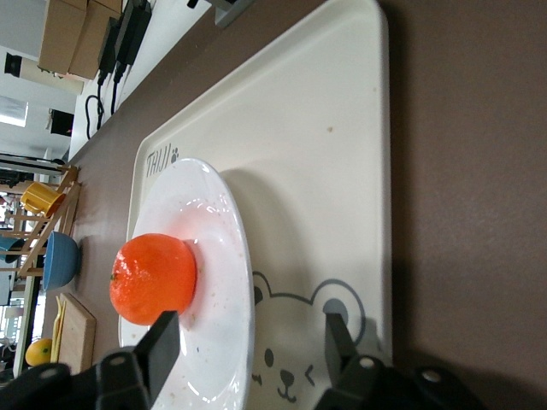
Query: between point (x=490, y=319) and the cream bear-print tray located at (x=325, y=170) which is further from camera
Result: cream bear-print tray located at (x=325, y=170)
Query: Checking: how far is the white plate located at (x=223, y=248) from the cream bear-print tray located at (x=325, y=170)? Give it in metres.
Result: 0.097
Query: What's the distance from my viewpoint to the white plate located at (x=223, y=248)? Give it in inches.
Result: 9.2
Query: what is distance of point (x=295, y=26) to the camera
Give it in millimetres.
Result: 203
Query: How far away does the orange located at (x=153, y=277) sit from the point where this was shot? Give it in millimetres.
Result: 238
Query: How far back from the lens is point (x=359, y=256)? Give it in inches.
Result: 6.1
